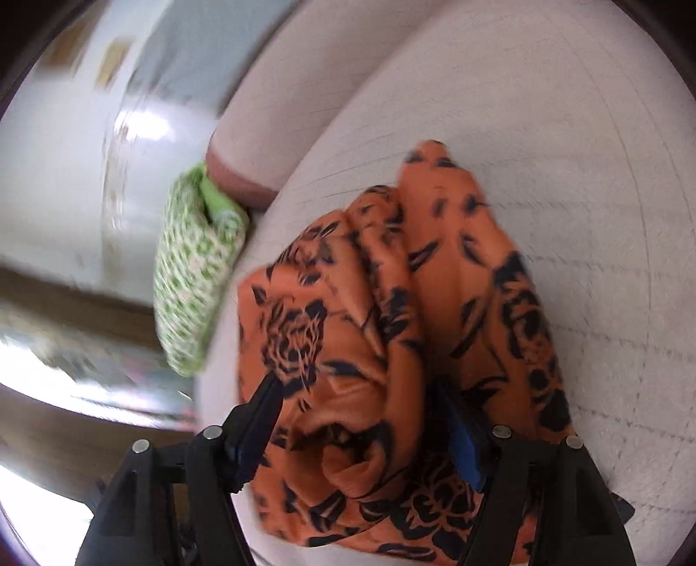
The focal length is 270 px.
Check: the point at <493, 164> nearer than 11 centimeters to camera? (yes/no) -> no
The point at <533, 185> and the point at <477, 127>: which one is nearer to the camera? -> point at <533, 185>
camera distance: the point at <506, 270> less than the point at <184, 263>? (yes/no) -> yes
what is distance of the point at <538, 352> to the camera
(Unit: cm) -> 9.6
